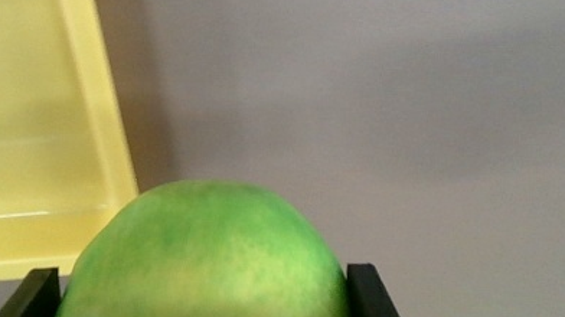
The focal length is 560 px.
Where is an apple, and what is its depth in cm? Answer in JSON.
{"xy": [202, 313], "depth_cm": 11.5}
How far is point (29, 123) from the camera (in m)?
0.306
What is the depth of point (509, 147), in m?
0.313
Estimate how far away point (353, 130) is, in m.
0.310
